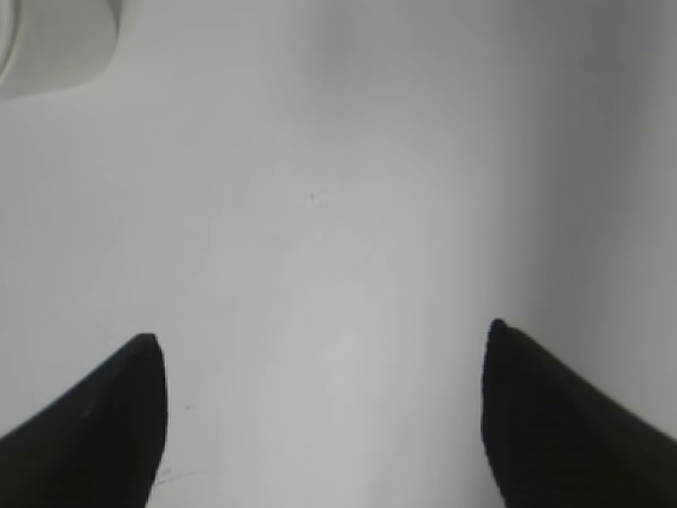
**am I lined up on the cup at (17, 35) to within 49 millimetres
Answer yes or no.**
No

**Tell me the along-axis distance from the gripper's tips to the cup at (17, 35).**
102 millimetres

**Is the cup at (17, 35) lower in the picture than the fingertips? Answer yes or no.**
No

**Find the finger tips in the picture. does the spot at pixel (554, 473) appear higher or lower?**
Lower

